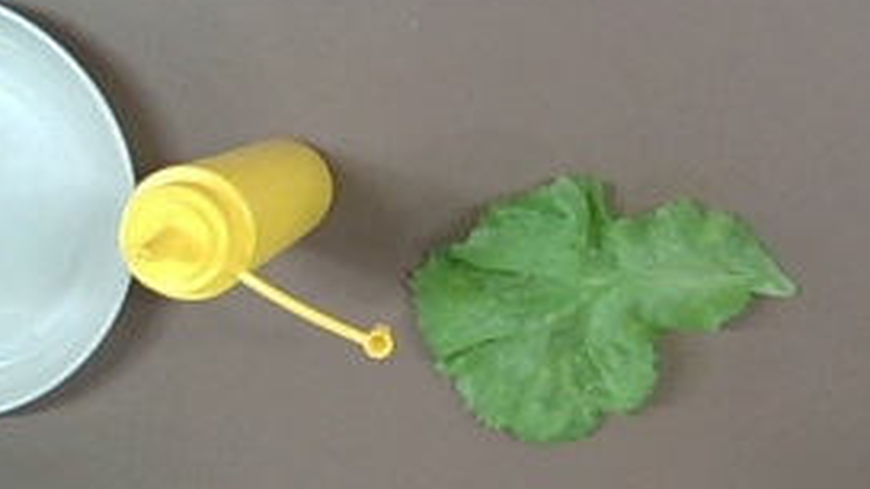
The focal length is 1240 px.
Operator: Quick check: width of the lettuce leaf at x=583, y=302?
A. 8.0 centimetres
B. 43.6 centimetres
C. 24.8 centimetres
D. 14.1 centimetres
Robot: D. 14.1 centimetres
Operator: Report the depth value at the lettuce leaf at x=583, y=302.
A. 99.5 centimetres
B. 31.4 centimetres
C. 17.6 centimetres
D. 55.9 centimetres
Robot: D. 55.9 centimetres
